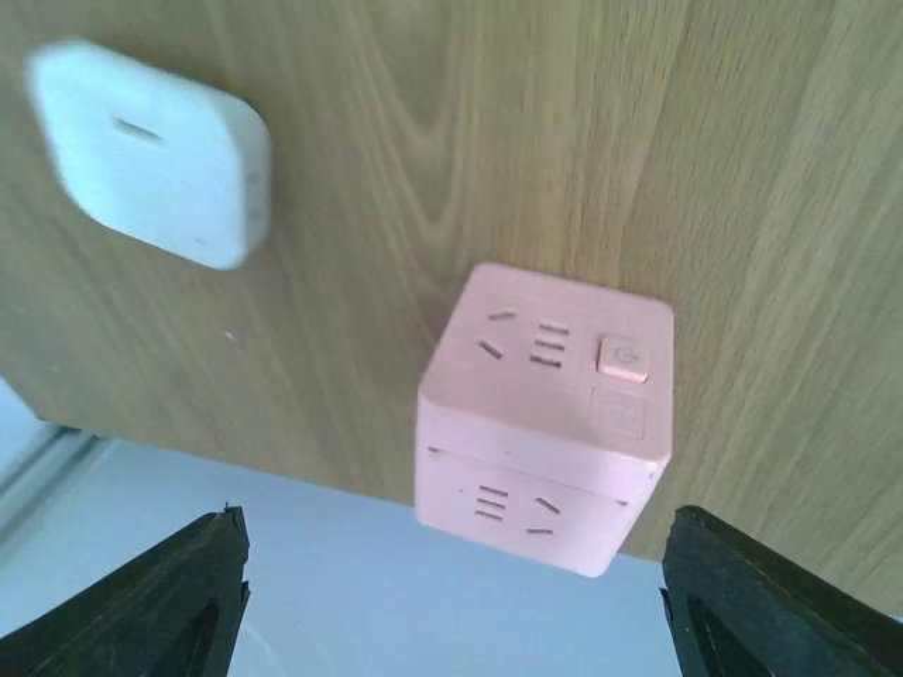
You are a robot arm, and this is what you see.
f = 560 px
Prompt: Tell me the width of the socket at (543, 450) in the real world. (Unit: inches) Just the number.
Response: 2.3

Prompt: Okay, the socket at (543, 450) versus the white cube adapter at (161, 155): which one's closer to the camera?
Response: socket

